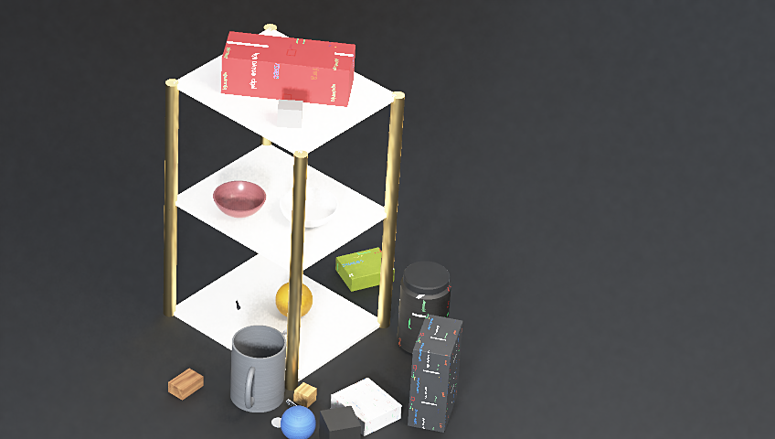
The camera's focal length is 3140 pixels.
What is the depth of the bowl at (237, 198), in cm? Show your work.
True size ≈ 8.5 cm
Opposite edges: (213, 198), (265, 198)
Size in pixels = 265 - 213 = 52 px
Depth = focal length · true size / size in pixels = 3140 · 8.5 / 52 = 513.3 cm
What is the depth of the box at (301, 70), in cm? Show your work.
True size ≈ 20.9 cm
Opposite edges: (221, 61), (353, 76)
Size in pixels = √((353 - 221)² + (76 - 61)²) = 133 px
Depth = focal length · true size / size in pixels = 3140 · 20.9 / 133 = 493.4 cm
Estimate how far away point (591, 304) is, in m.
5.344
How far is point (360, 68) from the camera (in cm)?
589.2
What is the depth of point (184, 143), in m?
5.666
